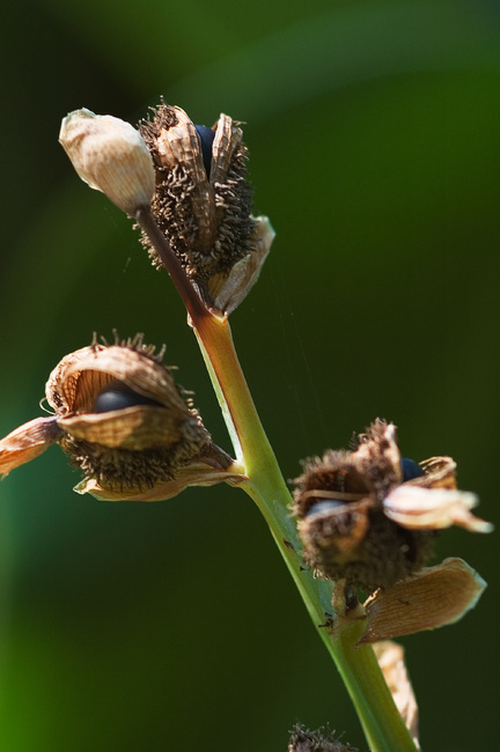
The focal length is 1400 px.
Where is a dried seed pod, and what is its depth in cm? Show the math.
Pixel: (206, 204)
Edge pixels: (174, 107), (234, 308)
Apparent span = √((234 − 174)² + (308 − 107)²) = 210 px
Physical span ≈ 2.8 cm
Distance = focal length × physical span ÷ apparent span = 1400 × 2.8 ÷ 210 = 18.7 cm
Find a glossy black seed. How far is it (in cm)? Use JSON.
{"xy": [119, 398], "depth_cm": 17.4}
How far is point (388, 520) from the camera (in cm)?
16.5
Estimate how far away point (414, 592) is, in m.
0.183
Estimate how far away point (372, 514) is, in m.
0.165
